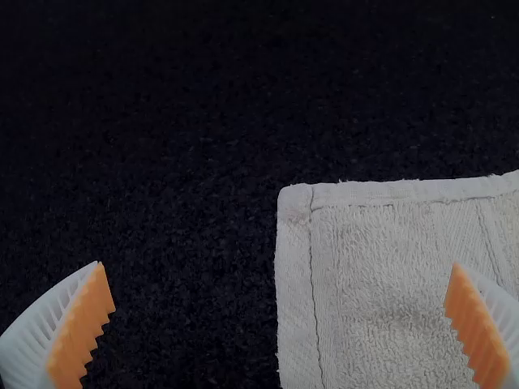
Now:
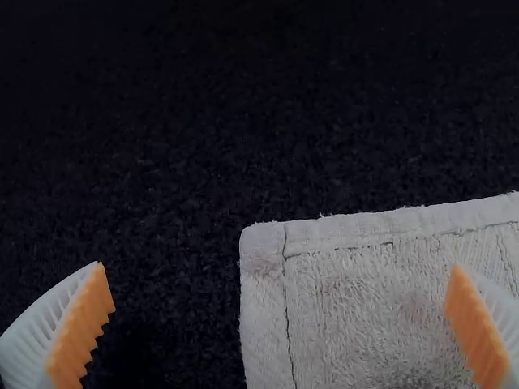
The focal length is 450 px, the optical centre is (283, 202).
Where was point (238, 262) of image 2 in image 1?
[276, 213]
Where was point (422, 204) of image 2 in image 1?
[418, 178]
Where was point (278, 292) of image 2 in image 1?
[305, 236]
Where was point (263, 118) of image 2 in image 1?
[299, 111]
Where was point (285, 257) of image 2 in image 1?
[312, 209]
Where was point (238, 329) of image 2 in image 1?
[273, 261]
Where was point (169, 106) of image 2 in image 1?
[225, 99]
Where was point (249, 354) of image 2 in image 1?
[280, 279]
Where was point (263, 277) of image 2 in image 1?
[294, 224]
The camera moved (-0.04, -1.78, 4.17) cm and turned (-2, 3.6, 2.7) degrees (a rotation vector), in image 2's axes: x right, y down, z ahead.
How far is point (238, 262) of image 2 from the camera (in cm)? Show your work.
Same point in image 1: (276, 213)
Lens distortion: small
Corrected for the turn = (276, 213) rotated by (2, -3.6, -2.7) degrees = (248, 198)
Shift in y = 198 − 262 = -64 px
Pixels from centre = 198 − 202 = -4 px
Depth = (focal length × move down − pixels from centre × move ahead) ÷ shift = (450 × (-1.78) − (-4) × 4.17) ÷ (-64) = (-801 − (-16.68)) ÷ (-64) = -784.32 ÷ (-64) = 12.3 cm
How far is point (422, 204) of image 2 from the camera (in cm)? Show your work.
Same point in image 1: (418, 178)
Lens distortion: too large to triangulate
Depth ≈ 13.2 cm
